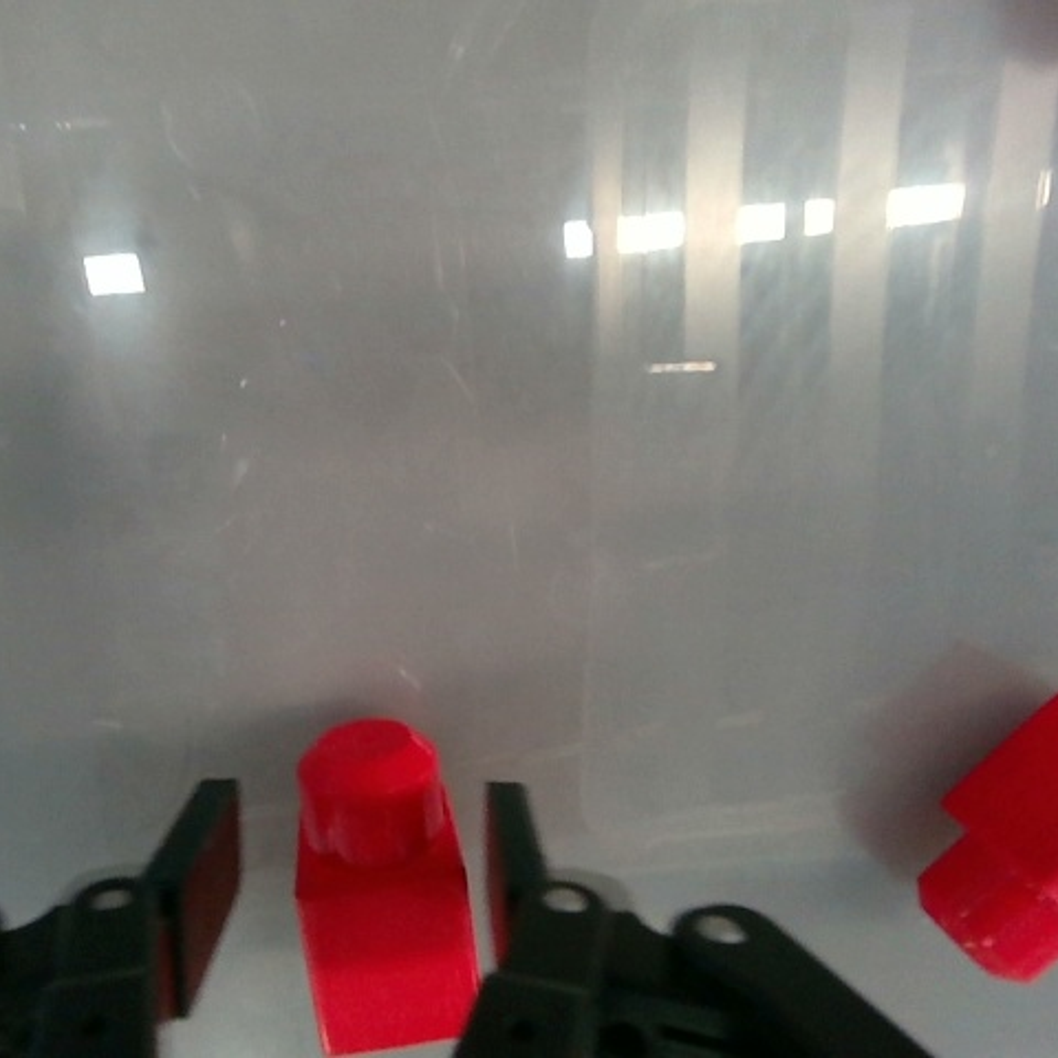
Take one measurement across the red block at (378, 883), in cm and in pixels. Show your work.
Actual size: about 3.0 cm
Edge pixels: (295, 897), (465, 870)
Size in pixels = sqrt((465 - 295)^2 + (897 - 870)^2) = 172 px
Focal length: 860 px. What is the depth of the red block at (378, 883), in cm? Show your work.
Depth = focal length * actual size / size in pixels = 860 * 3.0 / 172 = 15.0 cm
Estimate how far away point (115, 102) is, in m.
0.143
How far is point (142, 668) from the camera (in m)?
0.168
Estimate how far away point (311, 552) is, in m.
0.165
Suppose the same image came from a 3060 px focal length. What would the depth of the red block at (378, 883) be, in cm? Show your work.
Depth = focal length * actual size / size in pixels = 3060 * 3.0 / 172 = 53.4 cm
